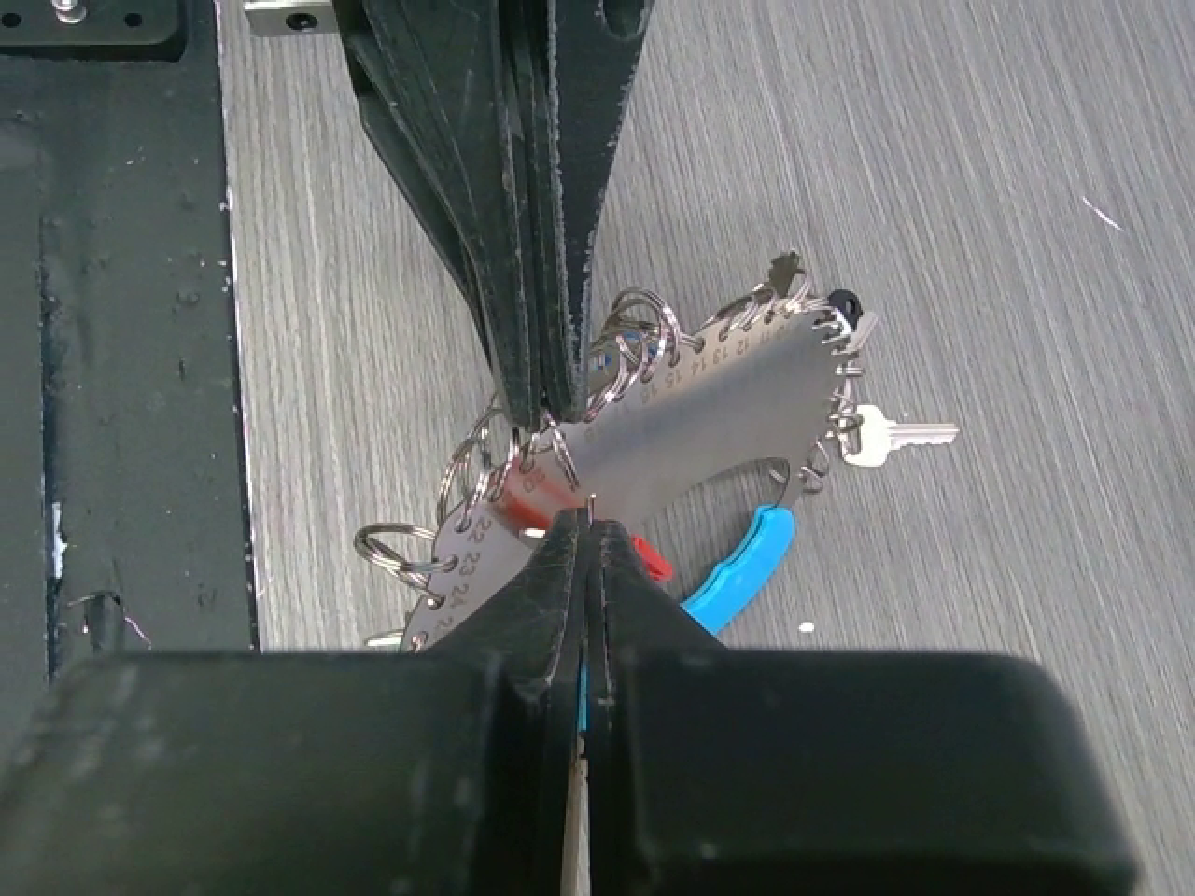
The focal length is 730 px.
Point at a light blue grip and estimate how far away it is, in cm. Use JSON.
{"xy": [736, 579], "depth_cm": 25.3}
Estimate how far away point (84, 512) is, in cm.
23.9
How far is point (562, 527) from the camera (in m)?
0.136
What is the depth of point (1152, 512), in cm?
30.2
